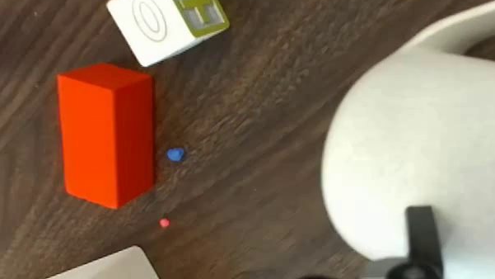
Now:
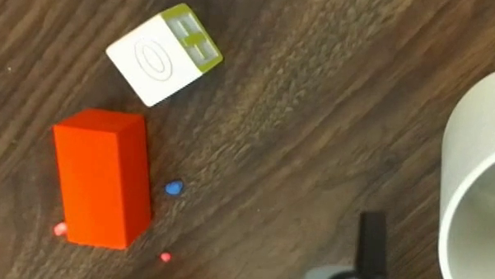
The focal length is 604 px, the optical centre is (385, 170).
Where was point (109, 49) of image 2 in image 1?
[110, 4]
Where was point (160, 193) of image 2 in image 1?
[163, 158]
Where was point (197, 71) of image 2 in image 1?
[190, 35]
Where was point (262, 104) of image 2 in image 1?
[266, 79]
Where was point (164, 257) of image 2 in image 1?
[163, 223]
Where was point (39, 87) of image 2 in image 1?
[61, 36]
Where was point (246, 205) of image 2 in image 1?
[244, 182]
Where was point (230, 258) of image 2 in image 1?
[225, 234]
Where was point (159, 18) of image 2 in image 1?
out of view
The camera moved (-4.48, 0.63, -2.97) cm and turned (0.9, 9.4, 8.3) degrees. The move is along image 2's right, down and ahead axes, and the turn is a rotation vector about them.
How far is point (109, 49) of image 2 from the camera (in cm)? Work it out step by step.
Same point in image 1: (110, 4)
Lens distortion: small
With the camera's turn undone = (110, 4) rotated by (-0.9, -9.4, -8.3) degrees = (-42, 51)
Disparity in x = -42 - 109 = -151 px
Pixels from centre = -42 - 385 = -427 px
Depth = (focal length * move right - pixels from centre * move ahead) / disparity = (604 * (-4.48) - (-427) * (-2.97)) / (-151) = (-2705.92 - 1268.19) / (-151) = -3974.11 / (-151) = 26.3 cm
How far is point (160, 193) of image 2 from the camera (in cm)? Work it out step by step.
Same point in image 1: (163, 158)
Lens distortion: small
With the camera's turn undone = (163, 158) rotated by (-0.9, -9.4, -8.3) degrees = (44, 209)
Disparity in x = 44 - 160 = -116 px
Pixels from centre = 44 - 385 = -341 px
Depth = (focal length * move right - pixels from centre * move ahead) / disparity = (604 * (-4.48) - (-341) * (-2.97)) / (-116) = (-2705.92 - 1012.77) / (-116) = -3718.69 / (-116) = 32.1 cm
